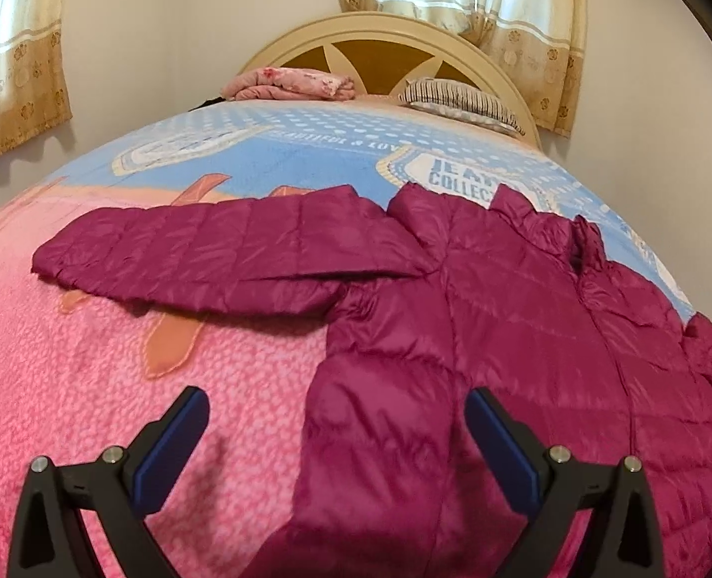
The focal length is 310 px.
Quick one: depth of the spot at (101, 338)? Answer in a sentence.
The depth at the spot at (101, 338) is 146 millimeters.
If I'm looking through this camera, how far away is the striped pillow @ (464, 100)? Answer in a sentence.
The camera is separated from the striped pillow @ (464, 100) by 1149 millimeters.
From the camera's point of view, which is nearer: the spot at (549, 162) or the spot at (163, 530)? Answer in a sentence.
Between the spot at (549, 162) and the spot at (163, 530), the one more in the foreground is the spot at (163, 530).
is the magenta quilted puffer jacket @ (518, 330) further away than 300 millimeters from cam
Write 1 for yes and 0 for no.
0
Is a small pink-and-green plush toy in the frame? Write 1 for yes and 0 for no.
0
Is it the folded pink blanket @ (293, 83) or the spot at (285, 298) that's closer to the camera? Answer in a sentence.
Of the folded pink blanket @ (293, 83) and the spot at (285, 298), nearest the camera position is the spot at (285, 298).
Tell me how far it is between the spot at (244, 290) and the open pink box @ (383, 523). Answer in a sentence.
I don't see any open pink box in this image.
